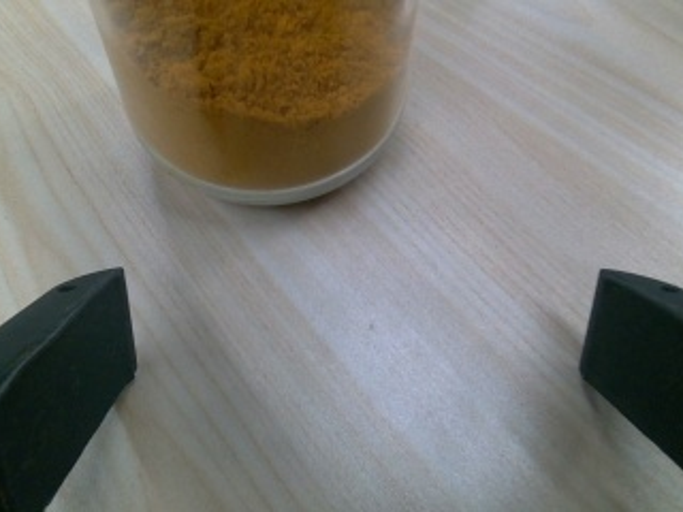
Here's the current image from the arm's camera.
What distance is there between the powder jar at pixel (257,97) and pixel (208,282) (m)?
0.061 metres.
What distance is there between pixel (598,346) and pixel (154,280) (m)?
0.125 metres.
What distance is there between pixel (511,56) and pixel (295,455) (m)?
0.188 metres.
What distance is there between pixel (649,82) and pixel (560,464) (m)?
0.169 metres.
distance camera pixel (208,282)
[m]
0.149 metres.
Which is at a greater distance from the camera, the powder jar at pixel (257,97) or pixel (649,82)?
Pixel (649,82).
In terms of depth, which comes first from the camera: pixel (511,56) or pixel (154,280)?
Pixel (154,280).
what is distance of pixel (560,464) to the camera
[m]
0.129 metres.
